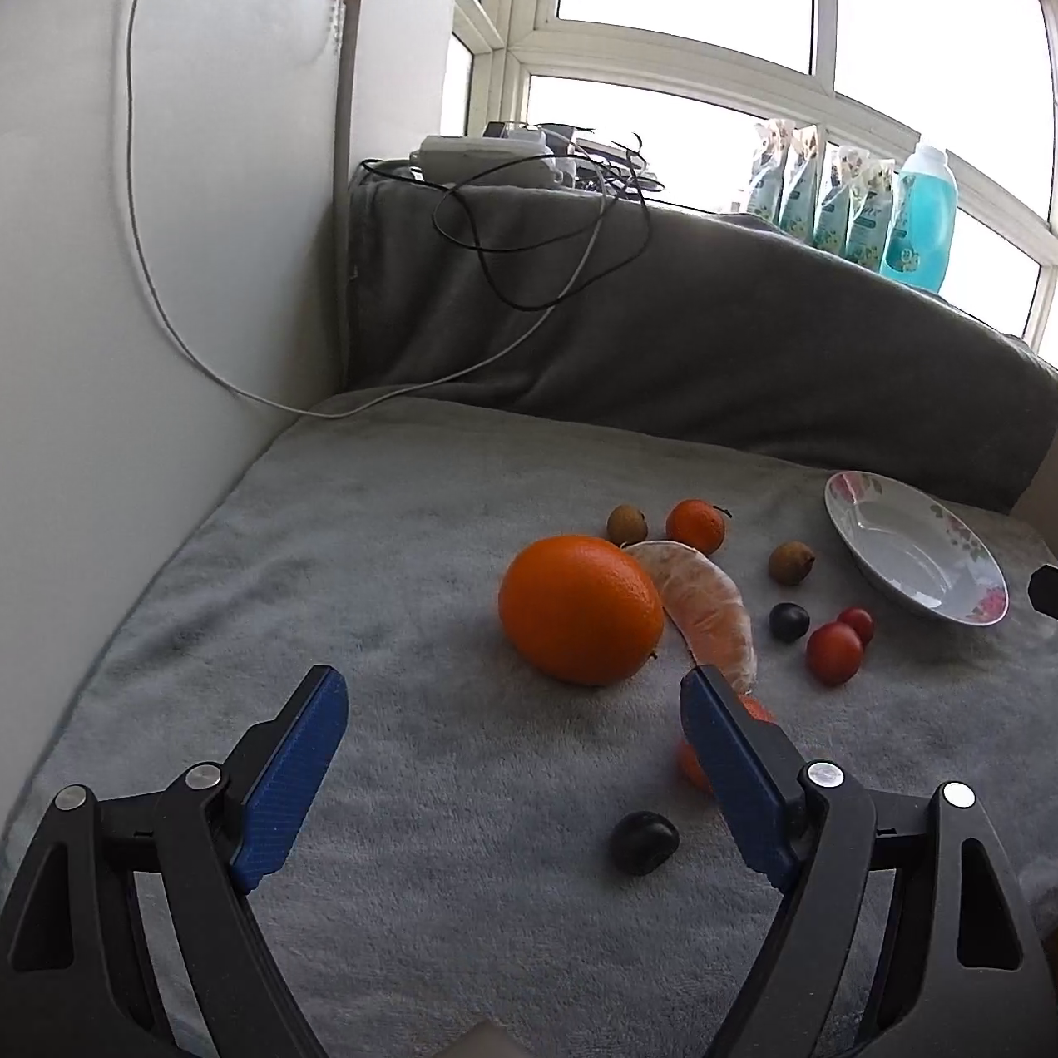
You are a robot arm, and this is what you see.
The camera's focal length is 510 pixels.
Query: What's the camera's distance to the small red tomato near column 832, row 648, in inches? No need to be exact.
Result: 9 inches
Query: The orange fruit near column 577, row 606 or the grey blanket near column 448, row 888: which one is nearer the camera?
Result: The grey blanket
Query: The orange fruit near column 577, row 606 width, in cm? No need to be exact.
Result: 7 centimetres
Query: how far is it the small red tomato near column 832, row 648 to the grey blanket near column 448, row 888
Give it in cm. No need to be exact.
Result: 21 centimetres
